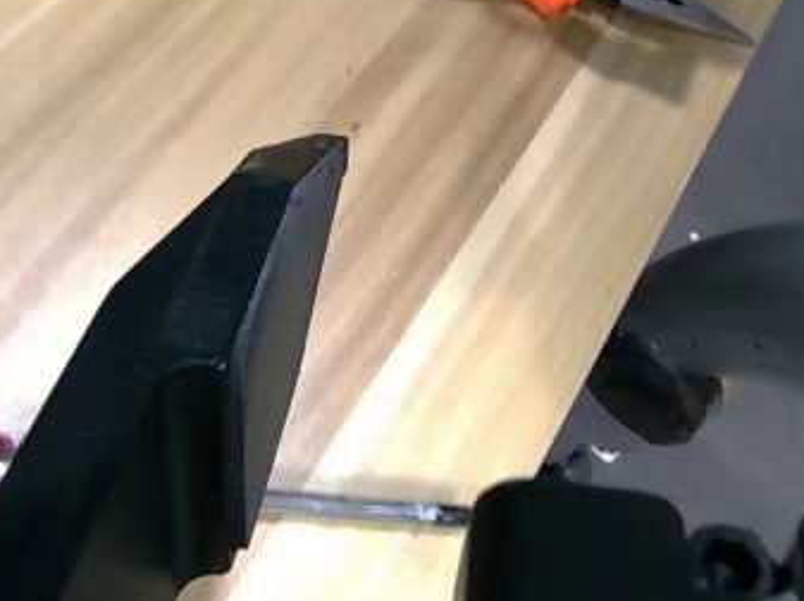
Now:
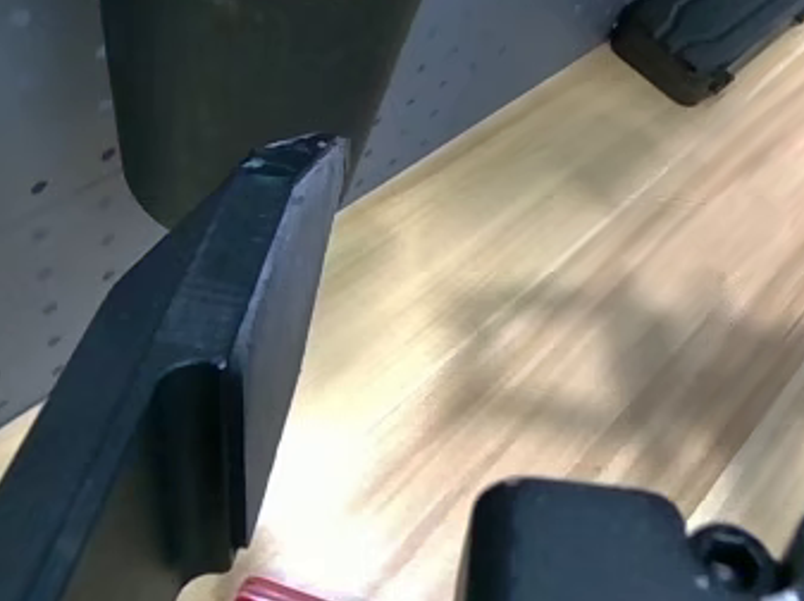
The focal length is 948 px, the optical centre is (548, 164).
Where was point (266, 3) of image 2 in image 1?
out of view
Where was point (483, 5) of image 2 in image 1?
out of view
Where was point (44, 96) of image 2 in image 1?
out of view
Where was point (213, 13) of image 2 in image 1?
out of view
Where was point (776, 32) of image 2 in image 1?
out of view
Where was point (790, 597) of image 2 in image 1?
on the gripper
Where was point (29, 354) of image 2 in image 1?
out of view
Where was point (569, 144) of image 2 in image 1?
out of view
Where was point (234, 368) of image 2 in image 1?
on the gripper
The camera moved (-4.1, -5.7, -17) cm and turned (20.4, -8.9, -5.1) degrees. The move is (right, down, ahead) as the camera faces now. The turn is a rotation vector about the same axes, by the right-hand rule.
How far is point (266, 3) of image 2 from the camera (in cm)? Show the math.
Match in image 1: out of view, so can't triangulate
Estimated depth ≈ 17.4 cm
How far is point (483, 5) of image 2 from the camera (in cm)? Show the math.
Match in image 1: out of view, so can't triangulate
Estimated depth ≈ 46.6 cm
